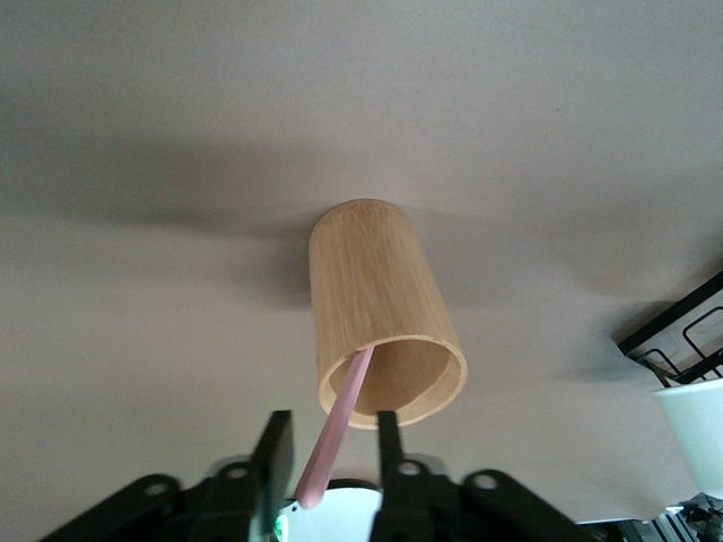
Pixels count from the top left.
- Could you estimate how far the chopstick located at (338, 436) is from the camera?
- It's 5.9 inches away.
- I need to know: is the spot at pixel (704, 457) nearer the camera than the spot at pixel (19, 154) is? Answer yes or no.
- No
- What is the distance between the camera and the spot at pixel (329, 433)?
- Maybe 5.9 inches.
- Is the camera more than 20 inches away from the spot at pixel (235, 156)? Answer yes or no.
- No
- Less than 40 inches from the camera: is that where the spot at pixel (498, 422) is? Answer yes or no.
- Yes
- From this vantage point, how far off is the spot at pixel (224, 167)?
- It's 10.7 inches away.
- camera to the spot at pixel (395, 81) distance pls
- Its depth is about 9.9 inches.
- I'd like to know the distance between the spot at pixel (704, 457) and the chopstick located at (338, 436).
- The distance is about 13.5 inches.
